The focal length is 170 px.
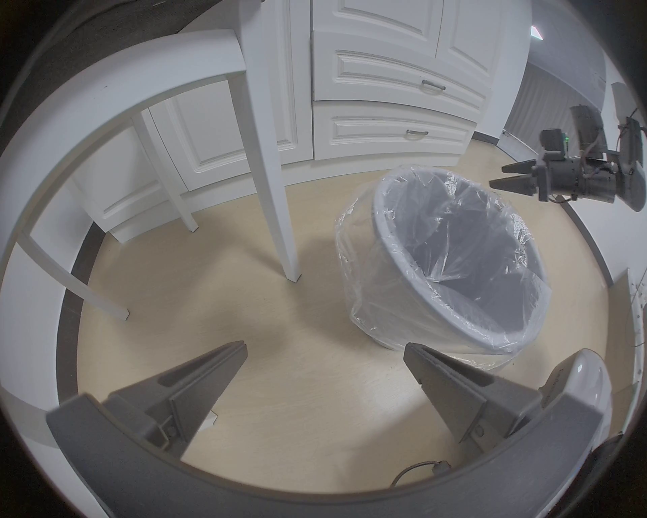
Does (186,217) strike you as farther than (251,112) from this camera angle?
Yes

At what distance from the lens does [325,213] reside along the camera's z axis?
19.41 inches

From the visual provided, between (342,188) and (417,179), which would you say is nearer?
(417,179)

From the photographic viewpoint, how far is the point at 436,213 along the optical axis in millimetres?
211

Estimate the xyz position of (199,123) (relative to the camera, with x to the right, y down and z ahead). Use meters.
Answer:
(-0.302, -0.334, 0.303)

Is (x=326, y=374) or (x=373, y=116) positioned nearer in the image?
(x=326, y=374)

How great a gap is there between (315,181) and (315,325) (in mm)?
481

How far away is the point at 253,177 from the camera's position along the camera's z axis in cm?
17.4

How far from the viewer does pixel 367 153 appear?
0.542 metres

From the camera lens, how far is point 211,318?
1.057 feet

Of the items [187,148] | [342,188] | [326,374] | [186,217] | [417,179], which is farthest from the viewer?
[342,188]

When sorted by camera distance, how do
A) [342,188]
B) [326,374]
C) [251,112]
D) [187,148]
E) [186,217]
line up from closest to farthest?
[251,112]
[326,374]
[187,148]
[186,217]
[342,188]

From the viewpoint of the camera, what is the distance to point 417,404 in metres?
0.235

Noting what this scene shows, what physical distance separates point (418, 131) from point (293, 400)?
851mm

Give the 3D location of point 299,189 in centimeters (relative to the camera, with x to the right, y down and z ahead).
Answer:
(-8.0, -23.8, 55.9)

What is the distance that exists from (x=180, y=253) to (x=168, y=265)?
0.049m

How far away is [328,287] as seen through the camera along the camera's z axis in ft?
1.206

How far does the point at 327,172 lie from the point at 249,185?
10.55 inches

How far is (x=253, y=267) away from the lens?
0.392m

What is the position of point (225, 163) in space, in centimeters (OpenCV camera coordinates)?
(-27.6, -27.4, 41.9)

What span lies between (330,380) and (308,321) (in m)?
0.118

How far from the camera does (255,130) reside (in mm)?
126

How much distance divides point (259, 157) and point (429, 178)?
0.196m
